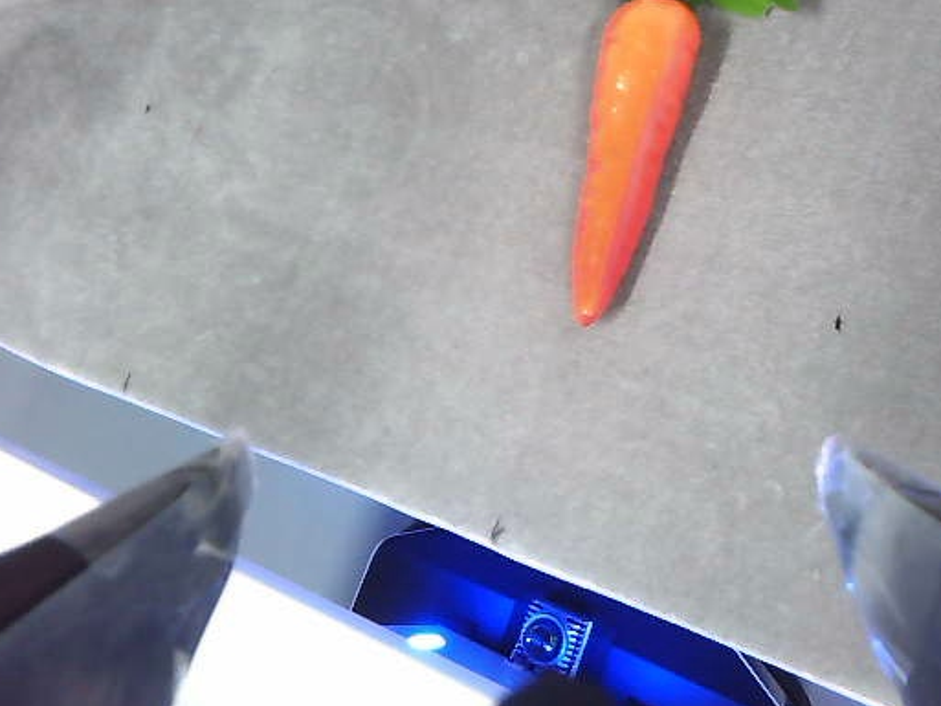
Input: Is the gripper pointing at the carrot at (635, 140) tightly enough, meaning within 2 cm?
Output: nope
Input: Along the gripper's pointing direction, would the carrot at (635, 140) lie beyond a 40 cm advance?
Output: nope
